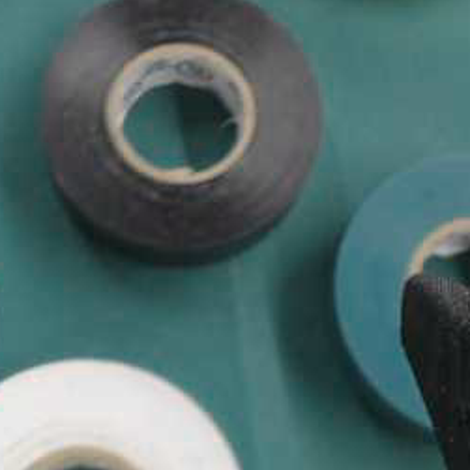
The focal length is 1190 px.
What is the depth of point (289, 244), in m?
0.308
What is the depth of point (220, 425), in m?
0.295
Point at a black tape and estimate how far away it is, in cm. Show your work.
Pixel: (206, 220)
Opposite edges: (44, 122), (319, 122)
Span in pixels = 319 − 44 = 275 px
Real span ≈ 6.8 cm
Distance = focal length × real span ÷ span in pixels = 1190 × 6.8 ÷ 275 = 29.4 cm
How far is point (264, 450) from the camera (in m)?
0.294
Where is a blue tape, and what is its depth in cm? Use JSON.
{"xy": [448, 188], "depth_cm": 29.4}
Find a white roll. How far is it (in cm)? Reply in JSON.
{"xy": [60, 416], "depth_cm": 27.5}
